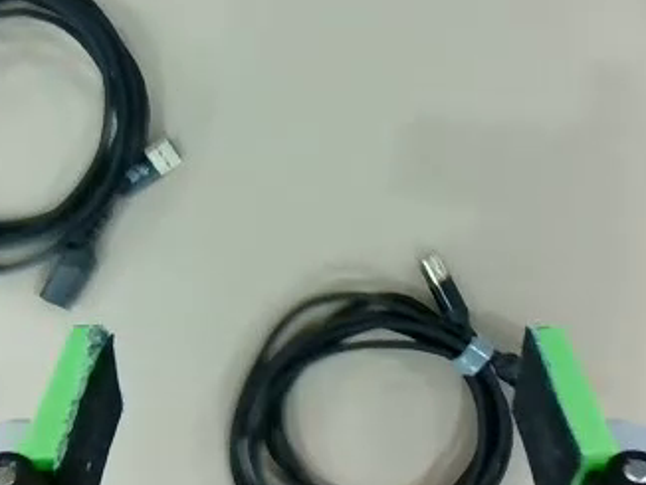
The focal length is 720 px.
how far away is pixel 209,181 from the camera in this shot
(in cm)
Looking through the camera, pixel 209,181 is about 33.4 centimetres away.

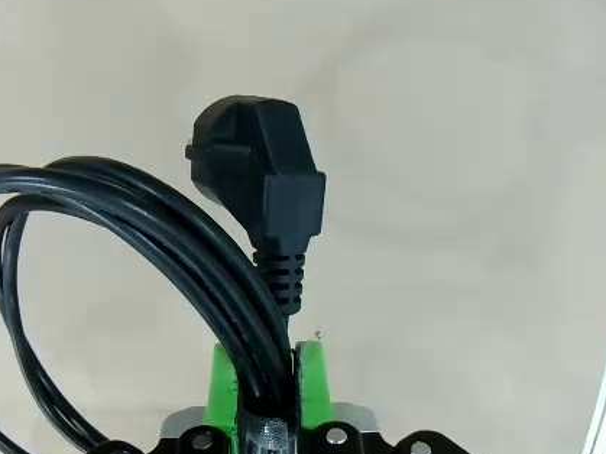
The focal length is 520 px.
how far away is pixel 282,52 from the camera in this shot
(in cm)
Looking through the camera, pixel 282,52 is about 29.9 centimetres away.

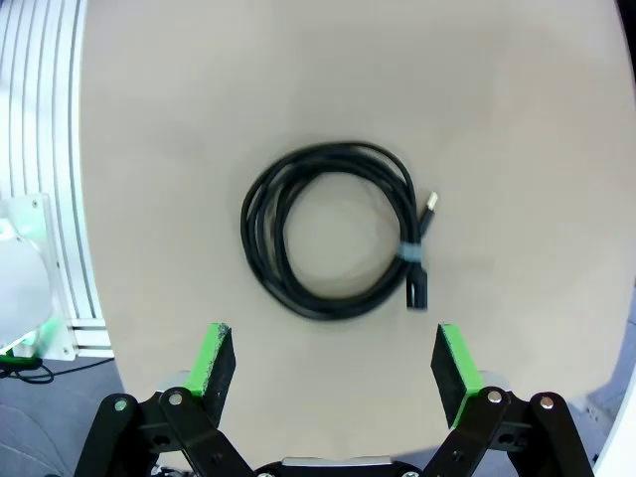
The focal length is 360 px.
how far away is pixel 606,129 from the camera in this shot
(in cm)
Looking through the camera, pixel 606,129 is about 28.6 centimetres away.

